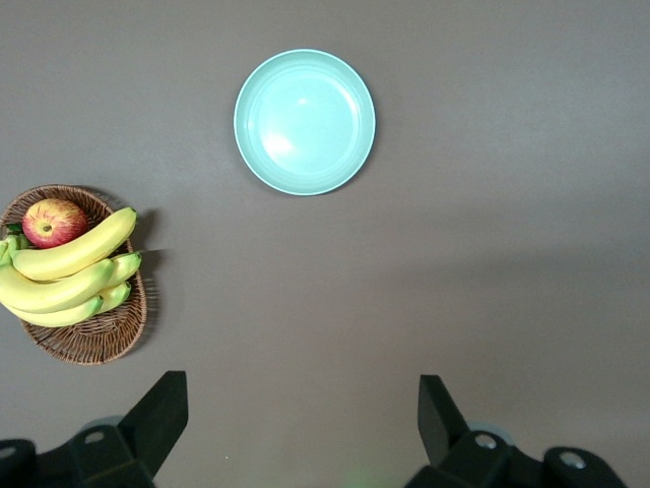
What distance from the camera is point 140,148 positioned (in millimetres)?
583

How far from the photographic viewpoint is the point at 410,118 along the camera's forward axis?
57.1 cm

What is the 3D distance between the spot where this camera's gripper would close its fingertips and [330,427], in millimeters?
548

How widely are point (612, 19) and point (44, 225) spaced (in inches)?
32.91

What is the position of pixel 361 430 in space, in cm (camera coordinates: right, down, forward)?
(5.5, 30.5, 65.8)

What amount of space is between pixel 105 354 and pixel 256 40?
0.53 meters

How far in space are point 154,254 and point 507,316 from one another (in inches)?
22.14

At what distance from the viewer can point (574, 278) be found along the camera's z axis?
61.0 cm

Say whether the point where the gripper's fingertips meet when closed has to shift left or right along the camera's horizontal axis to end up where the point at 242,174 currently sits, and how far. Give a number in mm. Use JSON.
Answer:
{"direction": "left", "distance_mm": 118}

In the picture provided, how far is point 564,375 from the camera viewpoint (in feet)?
2.09

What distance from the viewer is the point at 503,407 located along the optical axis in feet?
2.12

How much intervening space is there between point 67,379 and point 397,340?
1.805ft

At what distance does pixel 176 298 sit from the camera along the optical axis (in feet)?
2.04

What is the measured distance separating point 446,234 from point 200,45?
0.45 meters

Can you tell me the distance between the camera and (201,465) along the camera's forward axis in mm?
675

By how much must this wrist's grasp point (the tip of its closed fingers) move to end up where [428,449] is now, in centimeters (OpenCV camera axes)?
(4.5, 0.8, -2.8)

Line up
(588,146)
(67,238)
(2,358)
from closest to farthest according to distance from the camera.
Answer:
(67,238), (588,146), (2,358)

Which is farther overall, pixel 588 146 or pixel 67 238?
pixel 588 146

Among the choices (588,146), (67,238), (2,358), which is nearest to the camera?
(67,238)

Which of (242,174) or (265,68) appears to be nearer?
(265,68)

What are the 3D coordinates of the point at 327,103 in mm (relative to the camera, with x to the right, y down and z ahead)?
(-1, -208, 563)

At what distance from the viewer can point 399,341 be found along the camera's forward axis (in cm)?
62.9

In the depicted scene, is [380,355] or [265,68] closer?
[265,68]

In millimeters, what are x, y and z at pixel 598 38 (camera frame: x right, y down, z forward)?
(382, -296, 551)

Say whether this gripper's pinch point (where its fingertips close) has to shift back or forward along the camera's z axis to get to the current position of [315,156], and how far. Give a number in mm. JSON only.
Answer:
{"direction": "forward", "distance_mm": 410}

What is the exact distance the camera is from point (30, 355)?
64.3cm

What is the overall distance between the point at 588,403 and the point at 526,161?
413mm
